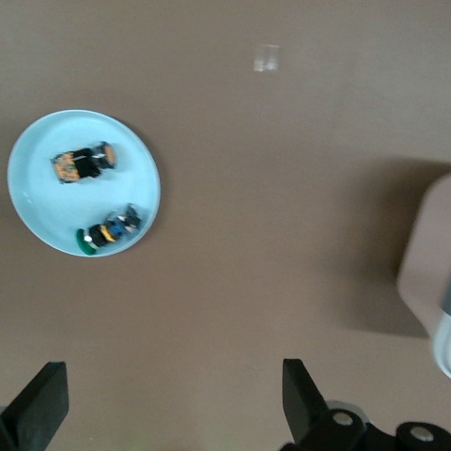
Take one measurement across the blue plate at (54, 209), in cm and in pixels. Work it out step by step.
Physical span ~ 18.8 cm
Opposite edges: (7, 183), (159, 183)
Apparent span = 159 - 7 = 152 px
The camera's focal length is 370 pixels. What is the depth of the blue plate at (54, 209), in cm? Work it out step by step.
Depth = focal length * physical span / apparent span = 370 * 18.8 / 152 = 45.8 cm
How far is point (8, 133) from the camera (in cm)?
44.5
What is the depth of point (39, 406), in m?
0.124
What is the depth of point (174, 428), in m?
0.598
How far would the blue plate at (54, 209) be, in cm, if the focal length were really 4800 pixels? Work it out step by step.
Depth = focal length * physical span / apparent span = 4800 * 18.8 / 152 = 593.7 cm
